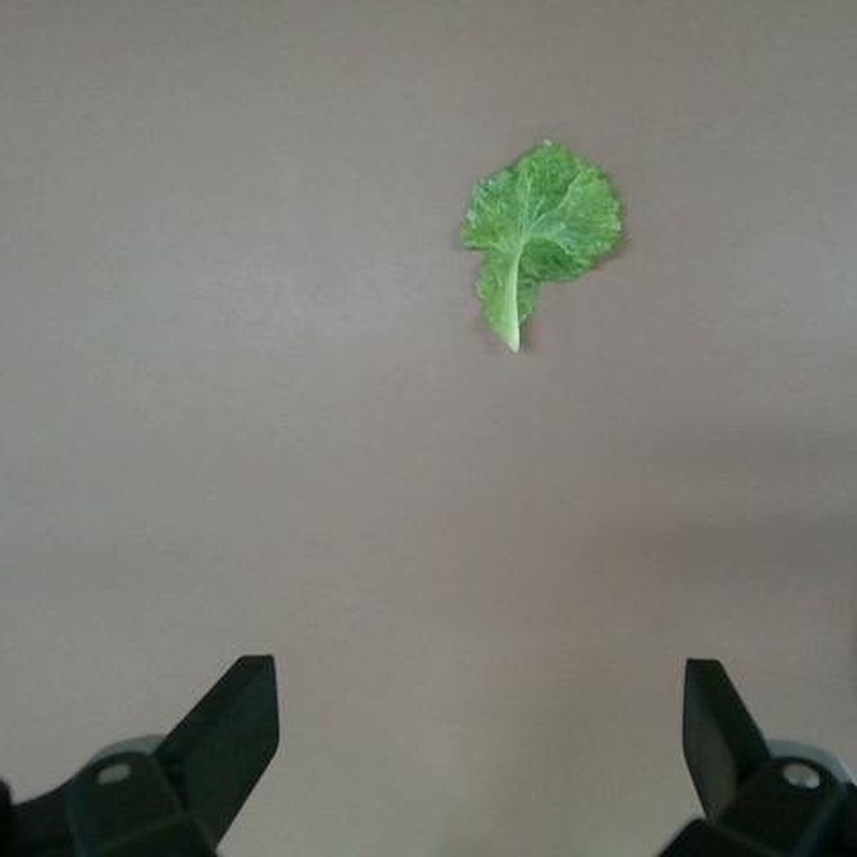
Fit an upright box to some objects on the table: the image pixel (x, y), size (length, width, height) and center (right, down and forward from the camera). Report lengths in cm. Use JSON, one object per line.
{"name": "green lettuce leaf", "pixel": [547, 216], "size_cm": [14.9, 11.4, 2.4], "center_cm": [8.4, -16.1, 57.0]}

